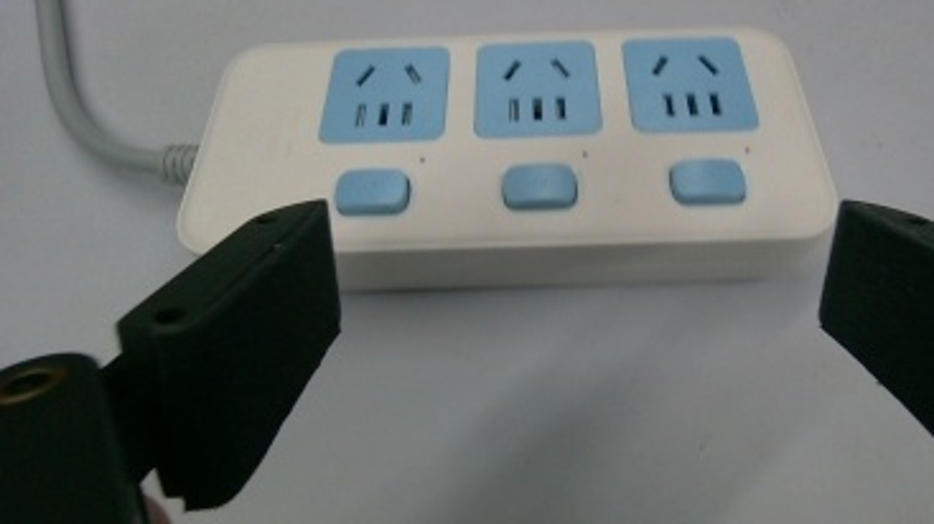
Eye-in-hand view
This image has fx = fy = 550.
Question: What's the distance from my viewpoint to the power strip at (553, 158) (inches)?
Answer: The distance from the camera to the power strip at (553, 158) is 5.7 inches.

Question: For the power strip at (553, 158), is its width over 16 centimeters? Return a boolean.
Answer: false

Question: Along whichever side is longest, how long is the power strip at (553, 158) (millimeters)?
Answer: The length of the power strip at (553, 158) is about 165 millimeters.

